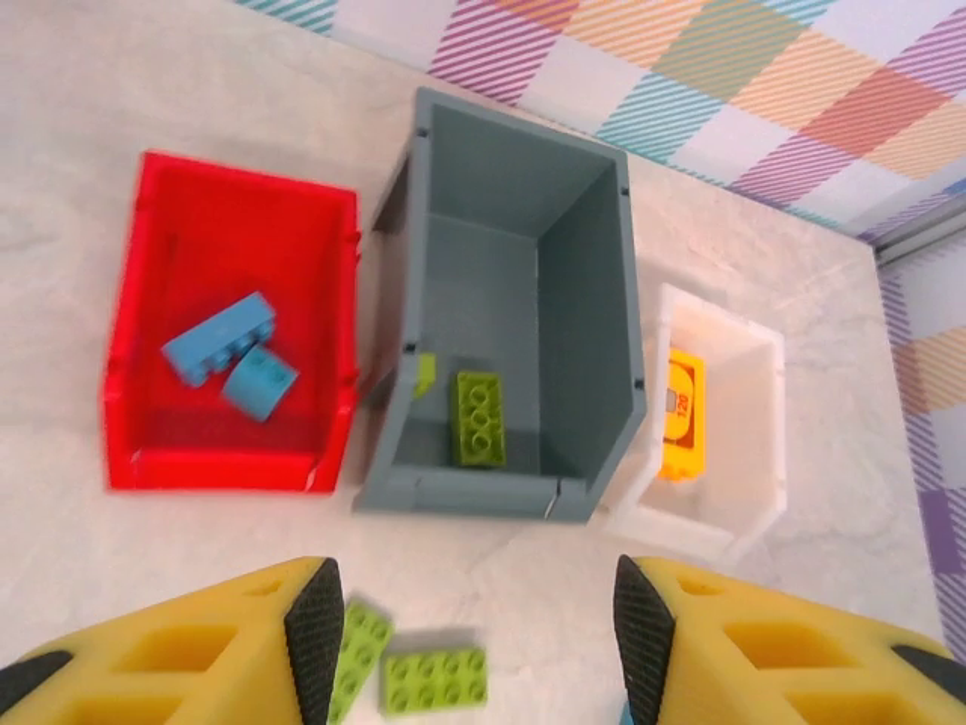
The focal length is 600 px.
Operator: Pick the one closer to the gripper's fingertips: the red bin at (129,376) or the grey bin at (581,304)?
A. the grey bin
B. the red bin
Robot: B
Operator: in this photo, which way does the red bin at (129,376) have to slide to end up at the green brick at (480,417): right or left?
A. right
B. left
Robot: A
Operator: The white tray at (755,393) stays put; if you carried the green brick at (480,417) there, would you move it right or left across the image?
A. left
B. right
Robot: B
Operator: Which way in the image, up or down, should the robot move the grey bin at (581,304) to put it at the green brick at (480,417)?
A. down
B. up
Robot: A
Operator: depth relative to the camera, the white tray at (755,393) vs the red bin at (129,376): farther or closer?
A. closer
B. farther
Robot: B
